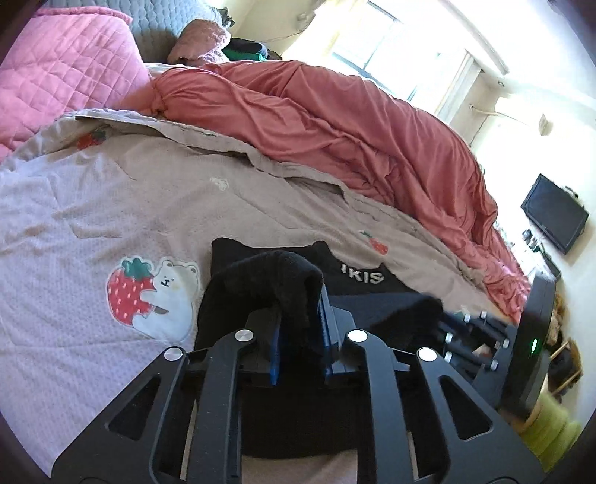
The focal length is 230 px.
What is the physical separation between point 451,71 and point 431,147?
120.06 inches

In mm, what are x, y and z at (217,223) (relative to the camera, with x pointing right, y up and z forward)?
(-101, 18, 277)

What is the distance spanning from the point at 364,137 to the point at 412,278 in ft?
1.217

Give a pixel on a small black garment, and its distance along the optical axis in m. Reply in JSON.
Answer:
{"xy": [357, 277], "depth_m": 0.324}

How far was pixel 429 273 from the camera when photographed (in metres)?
0.483

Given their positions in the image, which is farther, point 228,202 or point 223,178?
point 223,178

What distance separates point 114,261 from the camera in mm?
167

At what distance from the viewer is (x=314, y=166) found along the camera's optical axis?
532mm

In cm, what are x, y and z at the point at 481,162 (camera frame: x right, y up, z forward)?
(253.8, 104.8, 228.6)

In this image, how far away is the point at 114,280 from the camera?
0.155 meters

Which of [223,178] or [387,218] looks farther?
[387,218]

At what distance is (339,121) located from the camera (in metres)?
0.524

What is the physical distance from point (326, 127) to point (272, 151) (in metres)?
0.160

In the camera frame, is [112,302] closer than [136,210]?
Yes

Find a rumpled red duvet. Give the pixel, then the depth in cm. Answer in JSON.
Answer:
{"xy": [354, 123], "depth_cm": 53.0}

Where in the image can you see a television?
(555, 218)

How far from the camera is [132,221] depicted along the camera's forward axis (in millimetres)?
207

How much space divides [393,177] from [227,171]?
0.475 meters

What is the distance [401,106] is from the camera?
0.526 meters

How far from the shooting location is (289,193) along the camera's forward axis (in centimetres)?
43.9
